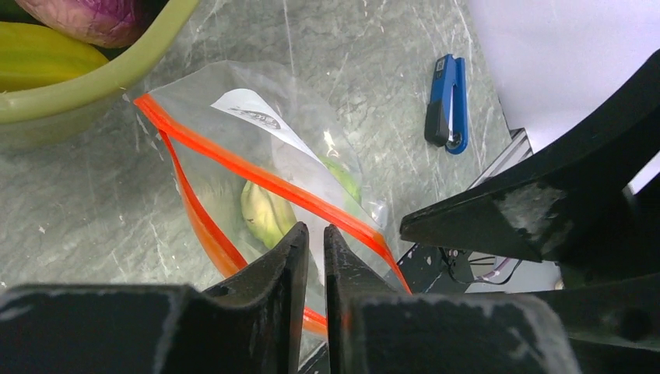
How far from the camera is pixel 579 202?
0.439ft

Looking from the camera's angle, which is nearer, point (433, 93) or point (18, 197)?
point (18, 197)

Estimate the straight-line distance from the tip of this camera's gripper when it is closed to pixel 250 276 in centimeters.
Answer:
6.4

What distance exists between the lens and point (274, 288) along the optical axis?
7.6 cm

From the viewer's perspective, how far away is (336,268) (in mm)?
92

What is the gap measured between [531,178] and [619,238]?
1.65 inches

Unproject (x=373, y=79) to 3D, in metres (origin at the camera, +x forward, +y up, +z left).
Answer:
(0.441, 0.144, -0.059)

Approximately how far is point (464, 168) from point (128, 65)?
0.526 metres

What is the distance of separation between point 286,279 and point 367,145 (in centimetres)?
35.1

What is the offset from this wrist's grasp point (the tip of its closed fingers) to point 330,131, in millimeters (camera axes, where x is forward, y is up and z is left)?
(237, 84, -7)

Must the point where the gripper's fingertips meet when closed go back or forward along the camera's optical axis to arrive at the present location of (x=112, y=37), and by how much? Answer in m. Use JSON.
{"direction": "forward", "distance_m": 0.050}

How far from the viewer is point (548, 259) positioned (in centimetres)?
16.4

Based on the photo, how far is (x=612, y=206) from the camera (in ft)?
0.440

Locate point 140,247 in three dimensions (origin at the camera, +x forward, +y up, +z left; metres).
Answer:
(0.263, -0.046, 0.149)

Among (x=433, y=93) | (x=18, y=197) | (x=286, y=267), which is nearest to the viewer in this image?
(x=286, y=267)

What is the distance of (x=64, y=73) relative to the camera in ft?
0.600

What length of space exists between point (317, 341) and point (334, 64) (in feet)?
1.032

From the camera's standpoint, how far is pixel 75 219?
0.786ft

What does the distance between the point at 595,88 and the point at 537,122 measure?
0.114m

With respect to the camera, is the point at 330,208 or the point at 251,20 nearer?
the point at 330,208

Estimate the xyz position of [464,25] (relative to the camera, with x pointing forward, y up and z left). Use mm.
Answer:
(595, 292, -241)

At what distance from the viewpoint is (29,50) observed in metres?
0.177

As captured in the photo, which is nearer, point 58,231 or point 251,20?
point 58,231

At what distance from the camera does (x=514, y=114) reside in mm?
704

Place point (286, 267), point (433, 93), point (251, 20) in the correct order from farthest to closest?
1. point (433, 93)
2. point (251, 20)
3. point (286, 267)

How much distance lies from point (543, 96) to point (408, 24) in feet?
1.123

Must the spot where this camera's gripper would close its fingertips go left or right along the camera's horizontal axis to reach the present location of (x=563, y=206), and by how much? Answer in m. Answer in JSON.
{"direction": "right", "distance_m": 0.102}
